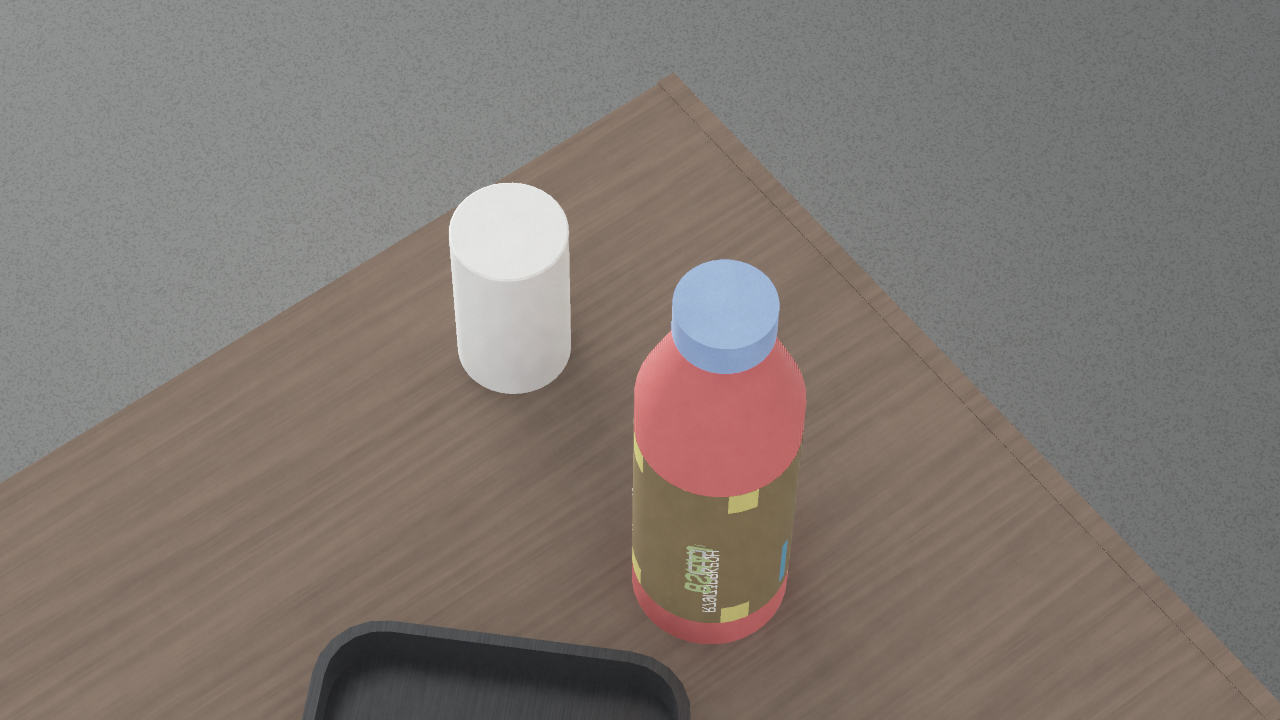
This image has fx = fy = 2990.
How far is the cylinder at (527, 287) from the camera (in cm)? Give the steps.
Actual size ≈ 3.8 cm
Endpoints: (453, 289), (569, 287)
Size in pixels = √((569 − 453)² + (289 − 287)²) = 116 px
Depth = focal length × actual size / size in pixels = 2990 × 3.8 / 116 = 97.9 cm
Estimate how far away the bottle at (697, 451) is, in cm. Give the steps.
Actual size ≈ 4.9 cm
Endpoints: (633, 450), (800, 453)
Size in pixels = √((800 − 633)² + (453 − 450)²) = 167 px
Depth = focal length × actual size / size in pixels = 2990 × 4.9 / 167 = 87.7 cm
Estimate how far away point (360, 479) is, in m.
0.991
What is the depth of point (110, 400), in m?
1.872
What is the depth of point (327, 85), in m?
2.004
